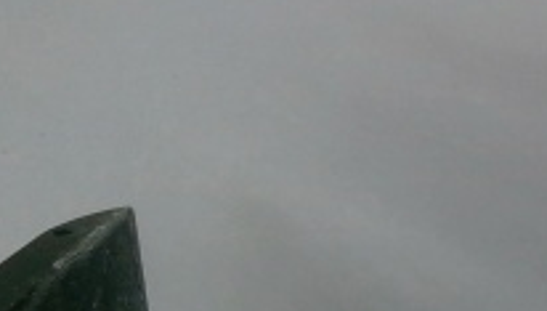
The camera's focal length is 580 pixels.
**Tell me the distance between the camera and the point at x=415, y=131.**
128 mm

**the point at x=38, y=107 further from lens than the point at x=269, y=182**
yes

**From the camera, how far is the point at x=157, y=253?**
128 mm

**How far into the scene is the point at x=192, y=221, counting from the camera?**
130 mm

**Tell me how far into the scene the point at x=540, y=43 sits, measured from the camera.**
133 mm

